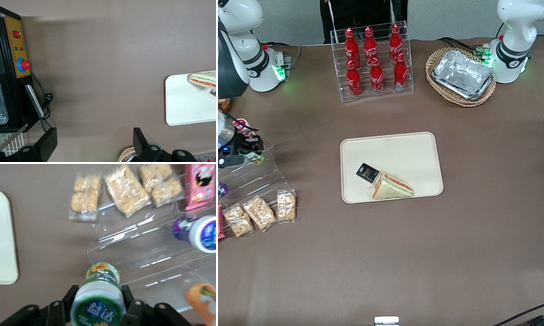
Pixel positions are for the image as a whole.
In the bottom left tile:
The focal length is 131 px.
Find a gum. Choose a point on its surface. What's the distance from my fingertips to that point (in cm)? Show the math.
Where the fingertips would meet: at (101, 289), depth: about 15.5 cm
Gum: at (98, 307), depth: about 11.4 cm
Ahead = object depth - fingertip depth = 11.4 - 15.5 = -4.1 cm
Right of the fingertips: about 0.0 cm
Down from the fingertips: about 0.2 cm
Total distance = sqrt(ahead^2 + right^2 + down^2) = sqrt((-4.1)^2 + 0.0^2 + 0.2^2) = 4.1 cm
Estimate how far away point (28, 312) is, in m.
0.094
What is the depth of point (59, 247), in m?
0.369
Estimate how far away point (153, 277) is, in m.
0.385
